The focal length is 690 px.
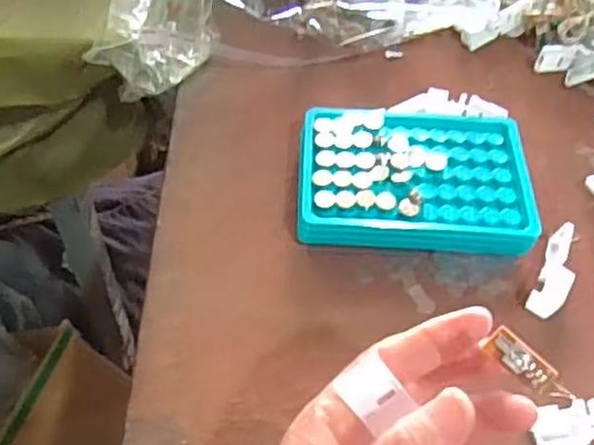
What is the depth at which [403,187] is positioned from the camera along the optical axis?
40.6 centimetres

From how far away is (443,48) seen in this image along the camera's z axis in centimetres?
53.3

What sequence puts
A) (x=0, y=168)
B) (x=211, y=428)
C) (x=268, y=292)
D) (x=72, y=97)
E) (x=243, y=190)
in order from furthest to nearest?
(x=0, y=168), (x=72, y=97), (x=243, y=190), (x=268, y=292), (x=211, y=428)

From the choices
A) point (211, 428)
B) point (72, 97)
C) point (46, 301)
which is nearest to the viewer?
point (211, 428)

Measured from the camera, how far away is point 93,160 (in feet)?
1.910

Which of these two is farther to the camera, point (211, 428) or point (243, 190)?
point (243, 190)

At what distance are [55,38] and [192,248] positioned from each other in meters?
0.179

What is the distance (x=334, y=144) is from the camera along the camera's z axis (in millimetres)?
426

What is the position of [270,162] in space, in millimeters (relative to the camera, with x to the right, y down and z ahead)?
(-17, -39, 452)

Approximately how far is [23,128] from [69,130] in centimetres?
3.8

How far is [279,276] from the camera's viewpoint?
0.394 metres

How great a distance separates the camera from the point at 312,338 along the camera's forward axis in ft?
1.223

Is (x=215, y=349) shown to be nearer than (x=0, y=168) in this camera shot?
Yes

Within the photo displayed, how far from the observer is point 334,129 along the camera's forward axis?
0.433m

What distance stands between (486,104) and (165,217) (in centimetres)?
23.1

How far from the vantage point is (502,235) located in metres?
0.395

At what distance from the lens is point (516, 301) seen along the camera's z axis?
388 millimetres

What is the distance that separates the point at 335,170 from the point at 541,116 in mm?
174

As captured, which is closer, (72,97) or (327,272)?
(327,272)

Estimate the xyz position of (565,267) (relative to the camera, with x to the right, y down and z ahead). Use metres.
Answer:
(0.146, 0.024, 0.385)

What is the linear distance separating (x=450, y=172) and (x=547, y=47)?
0.161 meters

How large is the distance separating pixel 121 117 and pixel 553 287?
1.177ft

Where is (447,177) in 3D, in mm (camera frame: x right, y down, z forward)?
(89, -27, 415)
